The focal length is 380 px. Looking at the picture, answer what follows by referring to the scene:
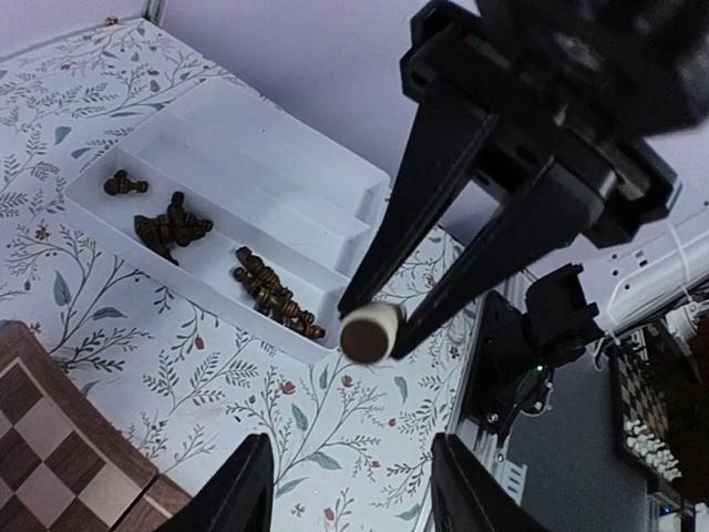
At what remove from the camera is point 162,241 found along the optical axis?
29.4 centimetres

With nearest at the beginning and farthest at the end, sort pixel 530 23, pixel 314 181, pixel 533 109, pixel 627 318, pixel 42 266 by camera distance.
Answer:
pixel 530 23
pixel 533 109
pixel 42 266
pixel 627 318
pixel 314 181

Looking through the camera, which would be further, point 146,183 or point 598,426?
point 598,426

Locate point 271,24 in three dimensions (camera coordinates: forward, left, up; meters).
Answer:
(0.491, 0.121, 0.359)

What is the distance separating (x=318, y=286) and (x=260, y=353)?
9.0 cm

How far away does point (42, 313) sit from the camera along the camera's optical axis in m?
0.22

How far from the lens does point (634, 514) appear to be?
0.40 metres

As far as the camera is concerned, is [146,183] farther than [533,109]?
Yes

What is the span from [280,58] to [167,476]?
0.56 metres

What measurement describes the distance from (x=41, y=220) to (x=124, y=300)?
11.3cm

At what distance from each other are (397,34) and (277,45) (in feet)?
0.62

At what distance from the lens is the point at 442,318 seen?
0.11m

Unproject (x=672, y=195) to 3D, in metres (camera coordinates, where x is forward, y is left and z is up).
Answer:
(0.083, -0.095, 0.019)

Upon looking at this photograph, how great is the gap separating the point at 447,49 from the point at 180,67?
0.50 meters

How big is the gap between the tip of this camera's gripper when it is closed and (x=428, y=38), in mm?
126

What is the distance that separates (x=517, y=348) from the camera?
37.8 centimetres

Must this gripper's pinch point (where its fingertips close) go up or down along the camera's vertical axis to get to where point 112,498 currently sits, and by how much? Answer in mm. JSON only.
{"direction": "down", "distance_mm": 91}

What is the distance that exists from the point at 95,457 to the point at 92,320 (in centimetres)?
10.7

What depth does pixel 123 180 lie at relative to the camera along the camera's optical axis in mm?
301

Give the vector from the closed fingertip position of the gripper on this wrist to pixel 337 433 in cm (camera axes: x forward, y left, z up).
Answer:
(19.6, 1.2, -9.1)

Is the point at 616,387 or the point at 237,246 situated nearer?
the point at 237,246

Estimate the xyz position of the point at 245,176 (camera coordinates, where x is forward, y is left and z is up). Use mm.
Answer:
(390, 114, 90)

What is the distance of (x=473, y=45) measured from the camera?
0.09 meters

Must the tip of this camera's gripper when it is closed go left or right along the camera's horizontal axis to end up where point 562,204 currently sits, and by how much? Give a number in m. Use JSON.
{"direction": "right", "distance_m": 0.056}

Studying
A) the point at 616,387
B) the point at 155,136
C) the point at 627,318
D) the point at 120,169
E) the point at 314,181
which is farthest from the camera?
the point at 616,387

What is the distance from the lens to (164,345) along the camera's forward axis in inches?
10.25

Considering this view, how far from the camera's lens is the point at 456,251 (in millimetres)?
520
